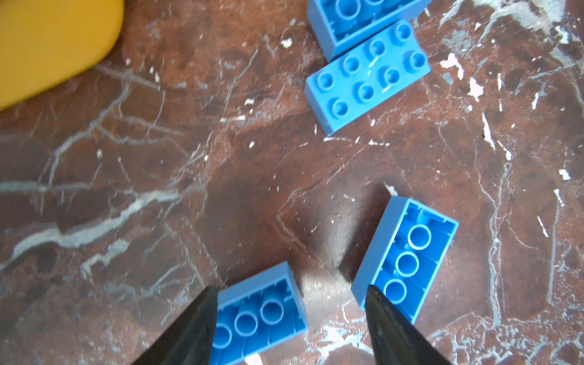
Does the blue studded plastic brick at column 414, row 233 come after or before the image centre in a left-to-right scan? after
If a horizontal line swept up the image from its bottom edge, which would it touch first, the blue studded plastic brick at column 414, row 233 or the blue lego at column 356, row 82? the blue studded plastic brick
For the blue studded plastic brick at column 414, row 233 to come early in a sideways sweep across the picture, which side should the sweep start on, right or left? right
